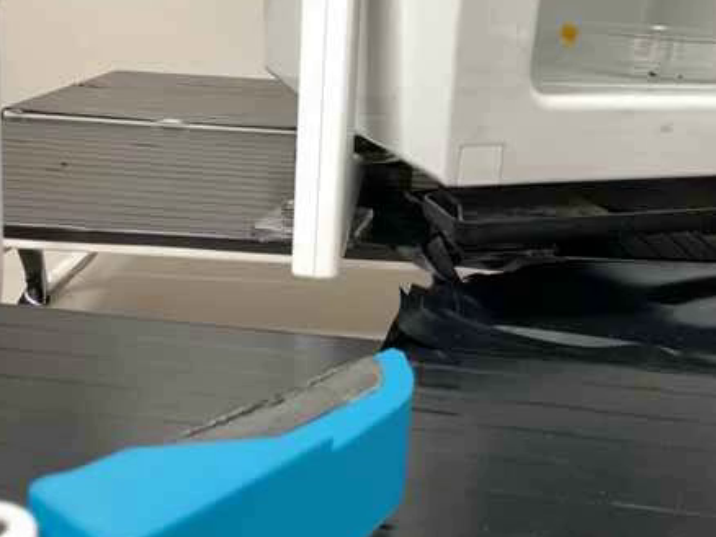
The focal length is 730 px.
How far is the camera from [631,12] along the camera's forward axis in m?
0.573

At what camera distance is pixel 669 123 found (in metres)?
0.335

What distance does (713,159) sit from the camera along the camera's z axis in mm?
346

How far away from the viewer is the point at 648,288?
366mm
